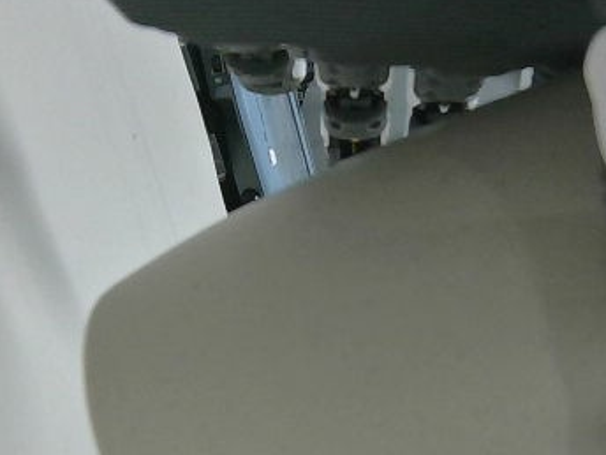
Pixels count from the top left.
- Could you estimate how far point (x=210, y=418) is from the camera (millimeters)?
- The camera is 121 millimeters from point (x=210, y=418).
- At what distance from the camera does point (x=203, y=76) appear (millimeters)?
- About 631 millimeters from the camera.
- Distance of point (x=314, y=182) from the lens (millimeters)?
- The depth is 129 millimeters.
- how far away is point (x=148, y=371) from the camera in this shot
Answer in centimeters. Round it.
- About 13 centimeters.
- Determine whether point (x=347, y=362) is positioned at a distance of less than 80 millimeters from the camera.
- no
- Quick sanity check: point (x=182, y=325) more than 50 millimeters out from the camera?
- yes
